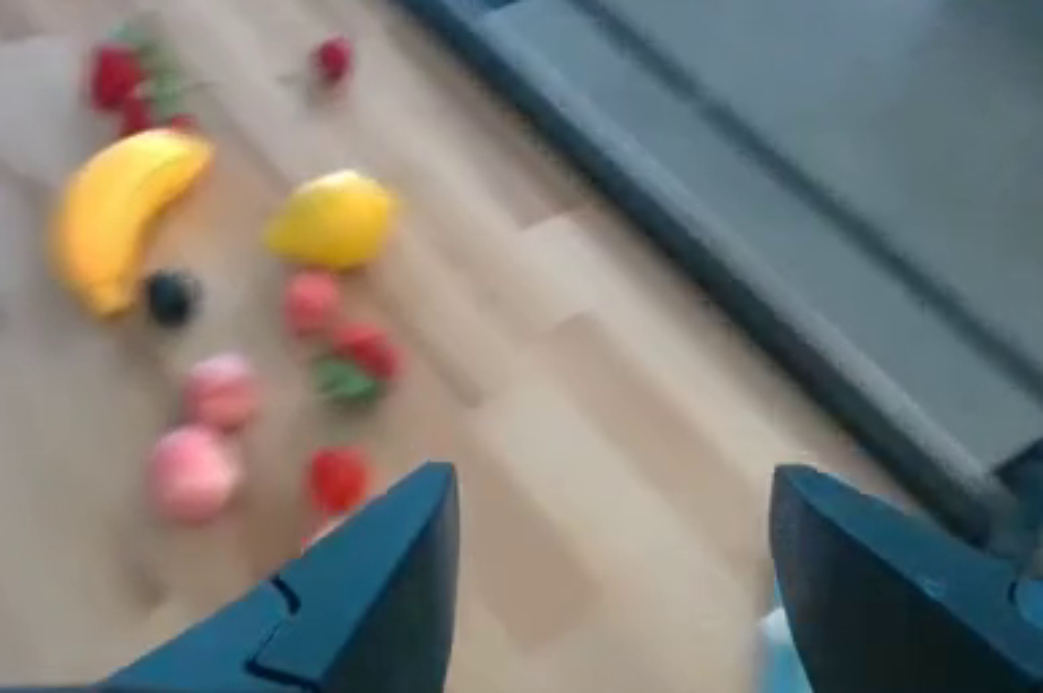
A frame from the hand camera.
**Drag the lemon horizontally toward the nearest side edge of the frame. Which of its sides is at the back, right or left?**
Right.

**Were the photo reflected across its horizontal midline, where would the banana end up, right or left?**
Left.

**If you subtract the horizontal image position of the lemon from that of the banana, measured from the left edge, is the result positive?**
No.

